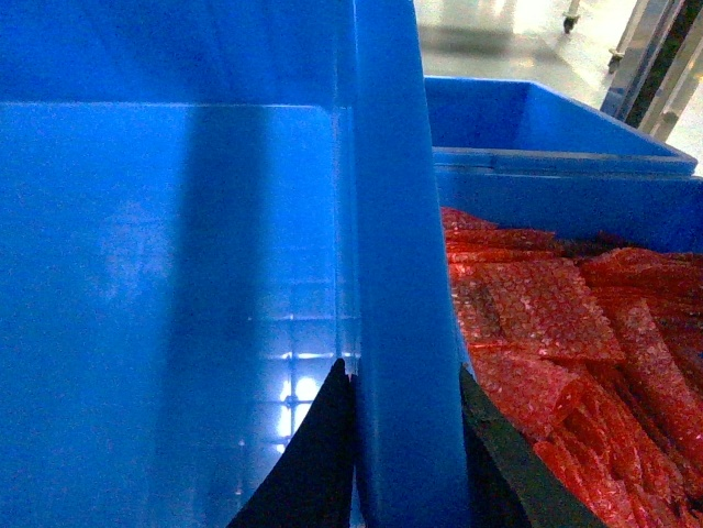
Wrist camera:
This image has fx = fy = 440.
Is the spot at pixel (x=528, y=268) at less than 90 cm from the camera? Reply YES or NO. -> YES
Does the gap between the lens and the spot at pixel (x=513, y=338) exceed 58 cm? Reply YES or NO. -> NO
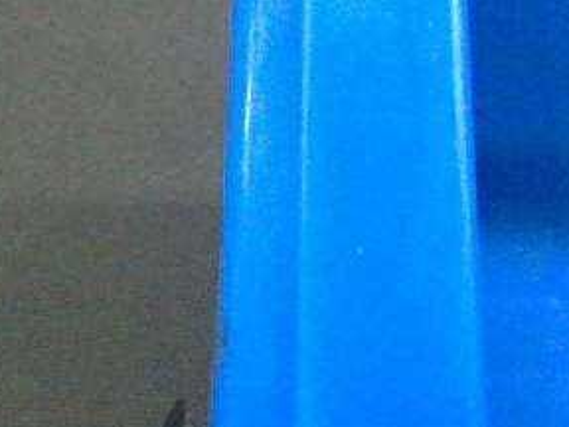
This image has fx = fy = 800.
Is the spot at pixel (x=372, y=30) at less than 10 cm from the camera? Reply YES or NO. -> YES
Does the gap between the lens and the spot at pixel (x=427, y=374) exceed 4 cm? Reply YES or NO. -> YES
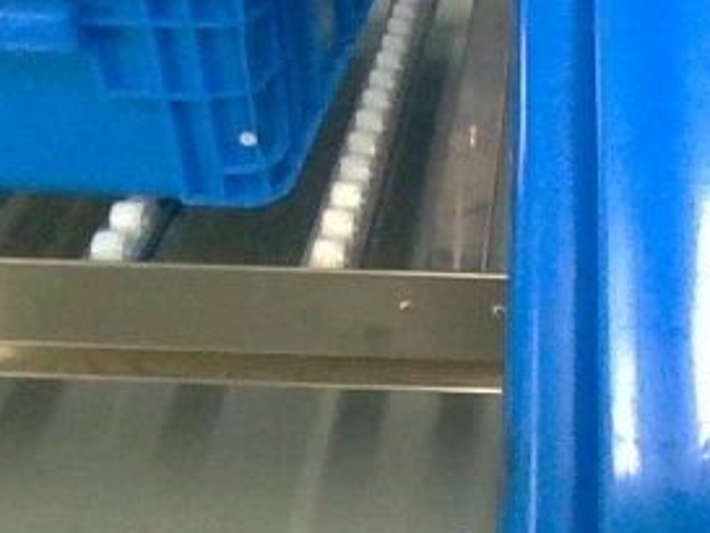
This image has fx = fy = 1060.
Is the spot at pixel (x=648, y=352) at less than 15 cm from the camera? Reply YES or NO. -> YES
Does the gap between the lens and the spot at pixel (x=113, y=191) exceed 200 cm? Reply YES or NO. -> NO
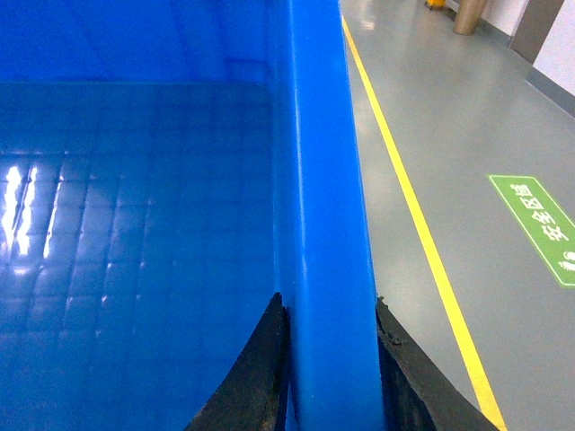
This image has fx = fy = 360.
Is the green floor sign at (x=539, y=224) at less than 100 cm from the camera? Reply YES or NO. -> NO
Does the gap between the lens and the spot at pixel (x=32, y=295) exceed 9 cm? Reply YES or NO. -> YES
